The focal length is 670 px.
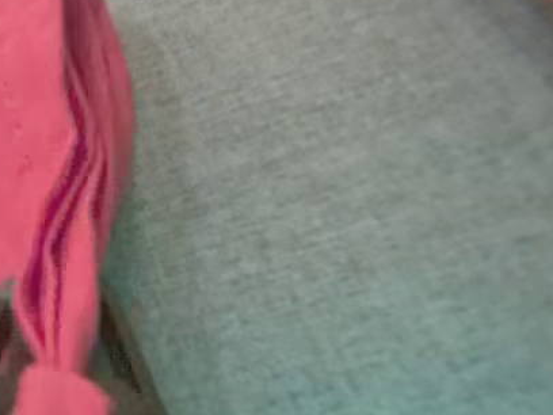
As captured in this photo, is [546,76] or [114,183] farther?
[546,76]

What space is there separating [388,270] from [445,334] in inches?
0.43

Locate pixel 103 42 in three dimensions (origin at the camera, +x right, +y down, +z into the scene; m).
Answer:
(-0.028, -0.028, 0.109)

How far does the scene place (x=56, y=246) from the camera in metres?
0.09

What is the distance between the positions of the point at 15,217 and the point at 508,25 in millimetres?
85

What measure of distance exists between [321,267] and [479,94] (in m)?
0.04

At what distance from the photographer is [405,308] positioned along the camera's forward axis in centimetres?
9.7

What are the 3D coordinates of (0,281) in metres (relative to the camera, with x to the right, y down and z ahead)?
(-0.037, 0.010, 0.087)

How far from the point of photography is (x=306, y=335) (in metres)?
0.09

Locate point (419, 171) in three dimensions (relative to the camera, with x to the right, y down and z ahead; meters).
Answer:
(0.020, -0.005, 0.109)

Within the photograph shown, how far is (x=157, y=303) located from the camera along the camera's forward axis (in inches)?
3.80

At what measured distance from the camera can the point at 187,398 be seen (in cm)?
8.9

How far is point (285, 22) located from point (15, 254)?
0.220ft

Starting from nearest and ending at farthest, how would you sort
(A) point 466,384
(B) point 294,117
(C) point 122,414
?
(C) point 122,414
(A) point 466,384
(B) point 294,117

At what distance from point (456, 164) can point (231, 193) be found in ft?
0.10

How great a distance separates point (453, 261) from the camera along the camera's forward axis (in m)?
0.10

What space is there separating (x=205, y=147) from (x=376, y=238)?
0.03 meters

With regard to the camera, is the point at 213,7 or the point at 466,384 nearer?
the point at 466,384

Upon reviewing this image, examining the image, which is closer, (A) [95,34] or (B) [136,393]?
(B) [136,393]

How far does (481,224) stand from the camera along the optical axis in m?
0.10

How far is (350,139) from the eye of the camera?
113 mm

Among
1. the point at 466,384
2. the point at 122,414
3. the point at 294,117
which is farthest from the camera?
the point at 294,117

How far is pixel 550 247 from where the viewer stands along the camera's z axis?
0.335 ft
